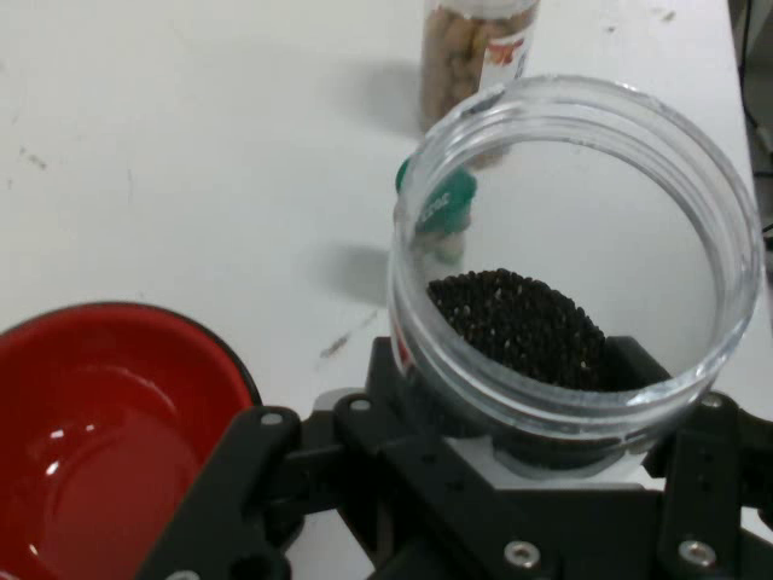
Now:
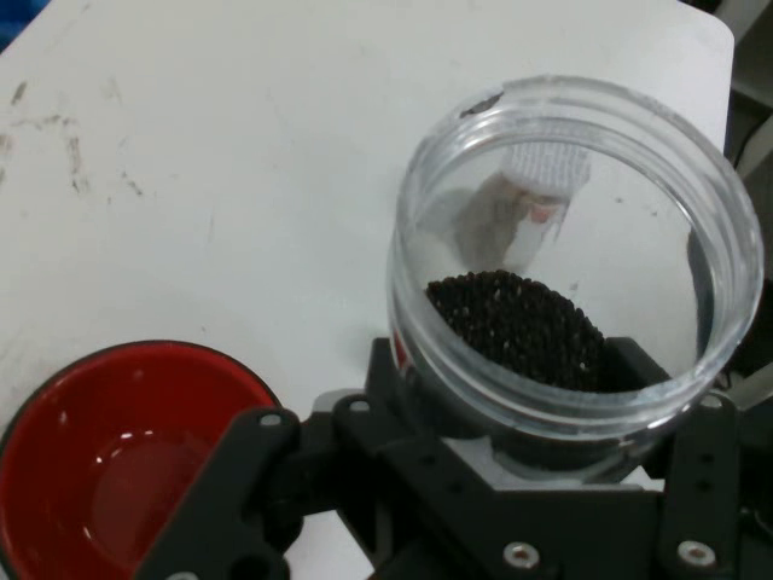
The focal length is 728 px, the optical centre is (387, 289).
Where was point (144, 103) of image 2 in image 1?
[31, 71]
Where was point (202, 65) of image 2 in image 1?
[88, 16]
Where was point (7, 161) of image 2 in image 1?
out of view
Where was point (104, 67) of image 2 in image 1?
out of view
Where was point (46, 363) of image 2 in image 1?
out of view
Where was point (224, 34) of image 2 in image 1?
out of view
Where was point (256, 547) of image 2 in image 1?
on the gripper
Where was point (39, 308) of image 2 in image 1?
out of view
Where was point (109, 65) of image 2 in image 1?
out of view
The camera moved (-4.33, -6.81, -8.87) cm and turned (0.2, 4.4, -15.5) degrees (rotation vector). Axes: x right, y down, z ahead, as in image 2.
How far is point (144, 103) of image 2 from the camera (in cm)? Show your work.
Match in image 1: (31, 71)
Lens distortion: small
With the camera's turn undone = (31, 71) rotated by (-0.2, -4.4, 15.5) degrees = (35, -33)
Shift in y = -33 - 103 = -136 px
Pixels from centre = -33 - 289 = -322 px
Depth = (focal length · move down - pixels from centre · move ahead) / shift = (728 · (-6.81) - (-322) · (-8.87)) / (-136) = (-4957.68 - 2856.14) / (-136) = -7813.82 / (-136) = 57.5 cm
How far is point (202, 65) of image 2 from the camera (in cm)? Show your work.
Match in image 1: (88, 16)
Lens distortion: small
With the camera's turn undone = (88, 16) rotated by (-0.2, -4.4, 15.5) degrees = (109, -69)
Shift in y = -69 - 65 = -134 px
Pixels from centre = -69 - 289 = -358 px
Depth = (focal length · move down - pixels from centre · move ahead) / shift = (728 · (-6.81) - (-358) · (-8.87)) / (-134) = (-4957.68 - 3175.46) / (-134) = -8133.14 / (-134) = 60.7 cm
